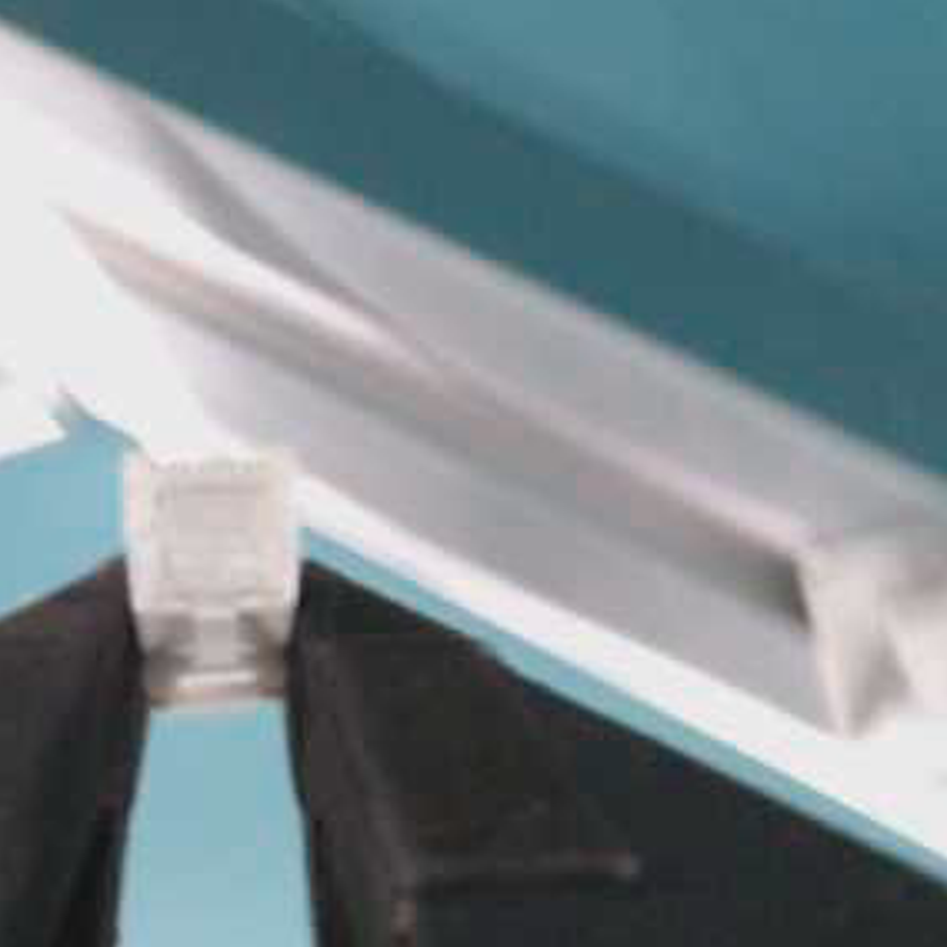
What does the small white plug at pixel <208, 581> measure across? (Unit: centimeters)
1.2 centimeters.
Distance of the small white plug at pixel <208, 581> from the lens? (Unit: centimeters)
14.8 centimeters.
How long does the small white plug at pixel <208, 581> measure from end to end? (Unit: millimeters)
17 millimeters.
